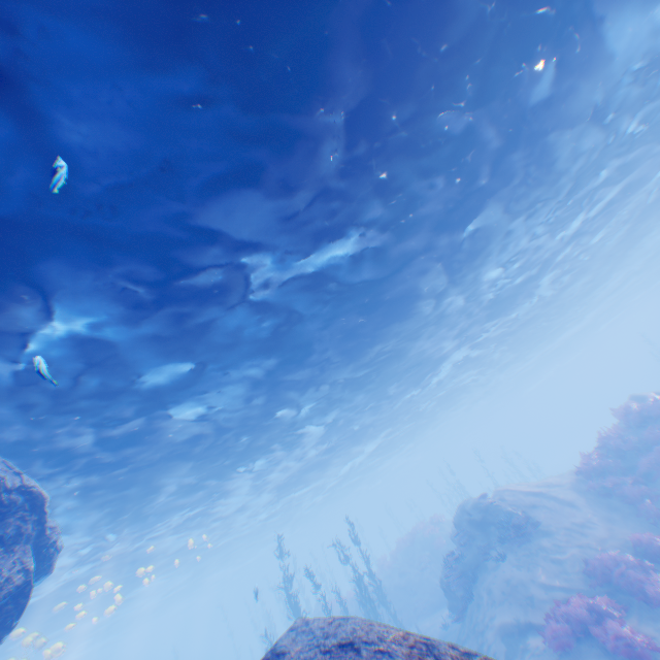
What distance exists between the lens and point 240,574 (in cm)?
7131

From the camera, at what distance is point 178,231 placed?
7.34 meters

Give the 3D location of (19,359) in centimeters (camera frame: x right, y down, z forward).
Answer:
(-734, 69, 779)

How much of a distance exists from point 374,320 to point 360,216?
6.02m

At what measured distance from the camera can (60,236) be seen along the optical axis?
20.6 ft

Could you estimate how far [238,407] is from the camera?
14773mm

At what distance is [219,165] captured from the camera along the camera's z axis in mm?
6715

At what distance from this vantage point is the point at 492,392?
1930 inches

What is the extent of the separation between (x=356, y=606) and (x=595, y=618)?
2268cm

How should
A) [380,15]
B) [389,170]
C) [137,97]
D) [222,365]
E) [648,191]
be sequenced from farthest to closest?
[648,191] > [222,365] > [389,170] > [380,15] > [137,97]

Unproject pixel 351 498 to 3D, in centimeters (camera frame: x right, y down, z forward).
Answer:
(410, 3270, 6400)

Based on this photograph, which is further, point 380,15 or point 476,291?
point 476,291

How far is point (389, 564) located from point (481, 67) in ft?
112

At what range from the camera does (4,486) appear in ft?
25.2

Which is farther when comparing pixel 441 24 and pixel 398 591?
pixel 398 591

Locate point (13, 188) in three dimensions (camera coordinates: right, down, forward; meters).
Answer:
(-5.20, -2.33, 5.43)

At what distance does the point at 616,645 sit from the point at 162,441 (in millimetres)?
16106

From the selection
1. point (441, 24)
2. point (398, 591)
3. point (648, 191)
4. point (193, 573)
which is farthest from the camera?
point (193, 573)

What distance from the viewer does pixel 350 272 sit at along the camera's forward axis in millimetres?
11383

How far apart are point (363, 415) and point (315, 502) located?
27.6 m

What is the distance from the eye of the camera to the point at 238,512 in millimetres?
29000

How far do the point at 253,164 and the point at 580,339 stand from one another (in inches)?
2422

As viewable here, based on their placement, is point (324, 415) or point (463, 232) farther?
point (324, 415)
